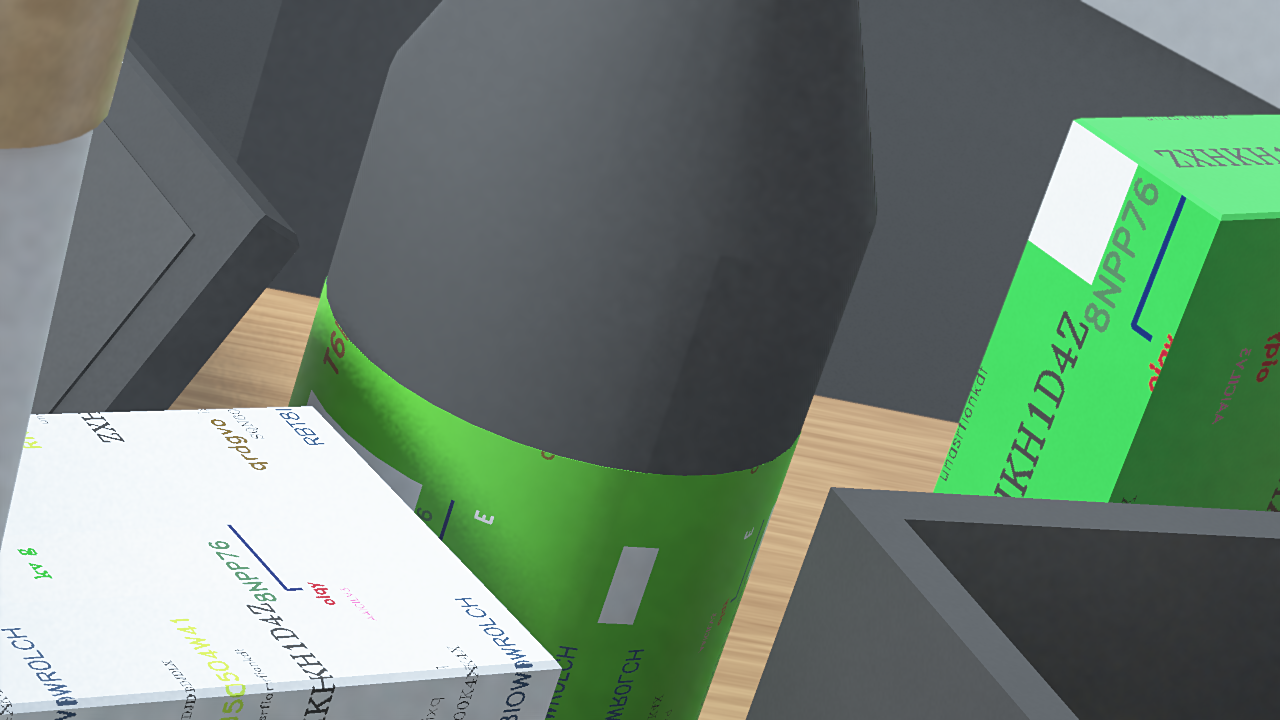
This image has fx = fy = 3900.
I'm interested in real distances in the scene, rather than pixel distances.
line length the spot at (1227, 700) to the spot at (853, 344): 256.3 centimetres
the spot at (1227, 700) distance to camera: 57.5 centimetres
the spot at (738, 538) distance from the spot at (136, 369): 10.8 centimetres
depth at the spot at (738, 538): 58.6 centimetres
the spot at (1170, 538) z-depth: 55.3 centimetres
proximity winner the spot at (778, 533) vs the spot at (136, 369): the spot at (136, 369)
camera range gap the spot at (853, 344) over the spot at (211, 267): 261.6 centimetres
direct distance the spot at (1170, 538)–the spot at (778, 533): 36.1 centimetres
